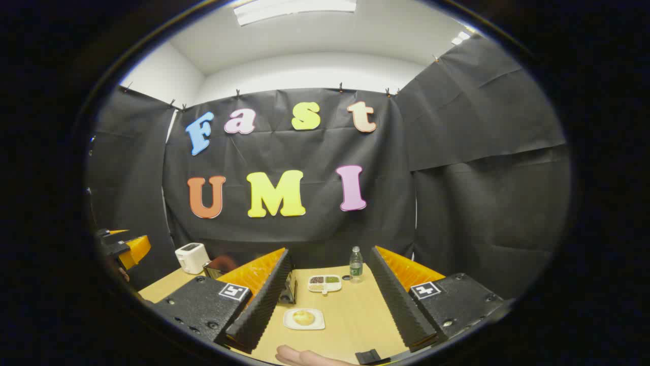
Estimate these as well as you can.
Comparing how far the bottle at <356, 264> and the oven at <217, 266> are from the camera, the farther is the bottle.
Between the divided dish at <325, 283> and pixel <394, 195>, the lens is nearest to the divided dish at <325, 283>.
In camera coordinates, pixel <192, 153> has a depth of 36in.
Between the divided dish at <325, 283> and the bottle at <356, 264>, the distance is 8in.
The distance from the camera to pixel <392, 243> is 39in.
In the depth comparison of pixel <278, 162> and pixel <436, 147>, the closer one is pixel <436, 147>.
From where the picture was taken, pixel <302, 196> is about 40in away.
